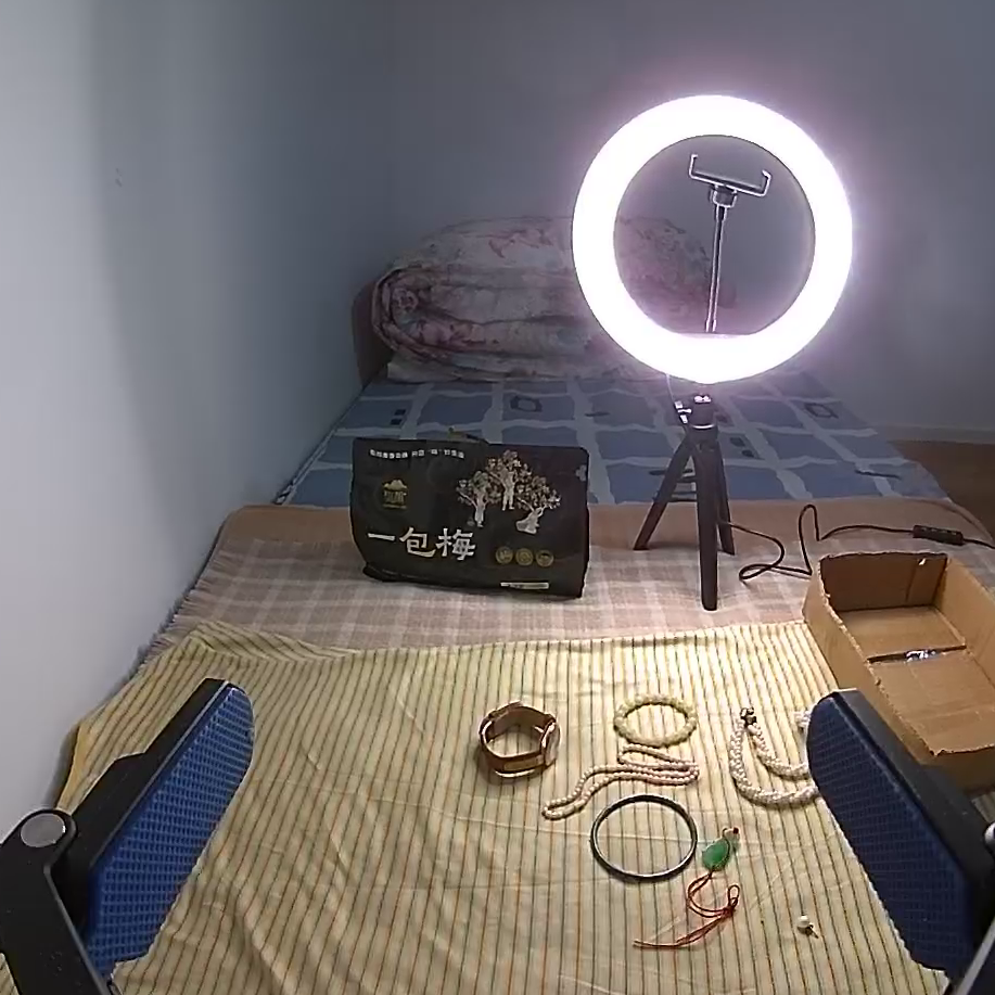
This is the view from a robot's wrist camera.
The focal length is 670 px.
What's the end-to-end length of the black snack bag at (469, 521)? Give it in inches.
approximately 9.5 in
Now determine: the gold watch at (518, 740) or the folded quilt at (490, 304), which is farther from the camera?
the folded quilt
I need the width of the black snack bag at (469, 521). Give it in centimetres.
approximately 14.8 cm
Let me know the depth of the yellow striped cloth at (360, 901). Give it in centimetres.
approximately 35.5 cm
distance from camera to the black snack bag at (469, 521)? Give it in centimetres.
approximately 64.8 cm
